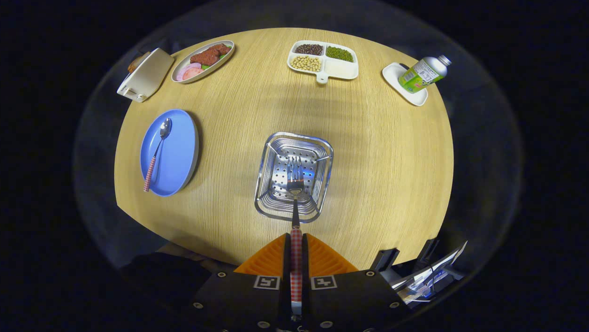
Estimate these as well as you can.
1. Where along the depth axis is the fork @ x=295, y=186, counting from the camera (centimetres)? Format: JSON
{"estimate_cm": 23.4}
2. Between the blue plate @ x=178, y=153 and the round wooden table @ x=378, y=153, how far is it (centimetres)? Format: JSON
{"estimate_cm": 39.4}
3. Straight-line distance, the surface at x=382, y=155 to the fork @ x=295, y=186 (centimetres)? Format: JSON
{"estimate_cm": 17.0}
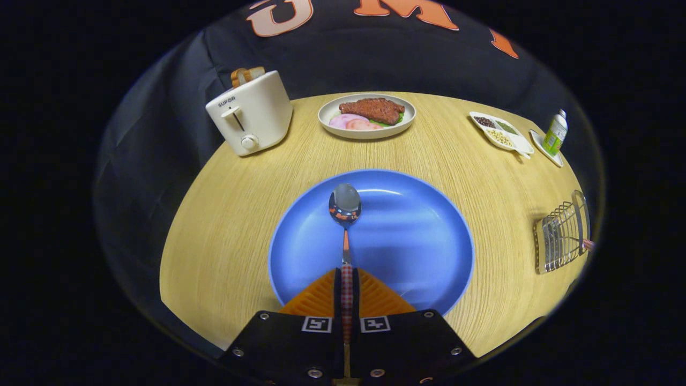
4. Where along the depth axis is the surface at x=435, y=240, counting from the camera (centimetres)? Format: JSON
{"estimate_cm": 16.8}
5. Between the metal spoon @ x=345, y=206 and the round wooden table @ x=225, y=225, how far is it (centimetres)? Format: JSON
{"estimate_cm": 20.3}
6. Straight-line distance, the surface at x=230, y=195 to the white toaster @ x=251, y=113 (centimetres)? Format: JSON
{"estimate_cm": 17.2}
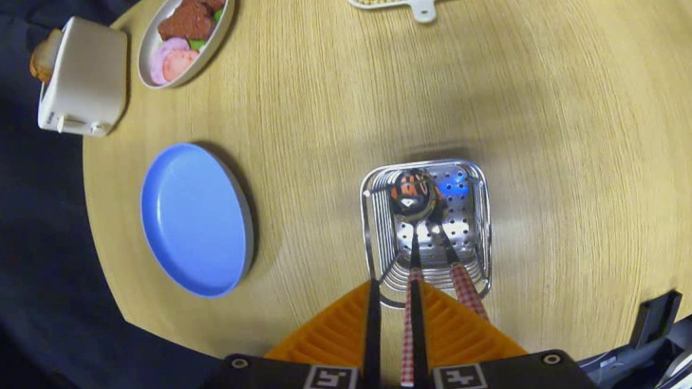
7. Where along the depth axis is the blue plate @ x=195, y=219, counting from the camera (centimetres)? Format: JSON
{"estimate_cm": 36.3}
8. Between the surface at x=209, y=200 and the blue plate @ x=195, y=219, how far is it (centimetres)? Format: JSON
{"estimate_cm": 4.2}
9. Straight-line distance, the surface at x=477, y=141 to the surface at x=240, y=234 (centimetres)? Format: JSON
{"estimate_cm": 26.7}
